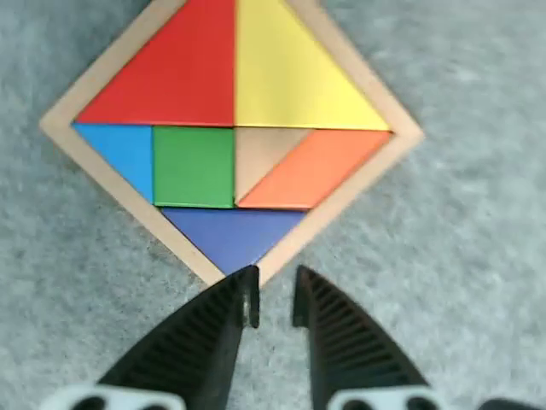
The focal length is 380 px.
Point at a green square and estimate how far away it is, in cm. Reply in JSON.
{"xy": [192, 157], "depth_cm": 17.4}
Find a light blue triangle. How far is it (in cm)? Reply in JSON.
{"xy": [124, 145], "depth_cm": 17.2}
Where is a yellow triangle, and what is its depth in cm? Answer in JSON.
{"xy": [291, 84], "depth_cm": 16.9}
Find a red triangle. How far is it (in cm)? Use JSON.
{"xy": [177, 83], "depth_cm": 16.6}
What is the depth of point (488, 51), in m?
0.177
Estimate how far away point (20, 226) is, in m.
0.183
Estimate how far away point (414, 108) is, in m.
0.180
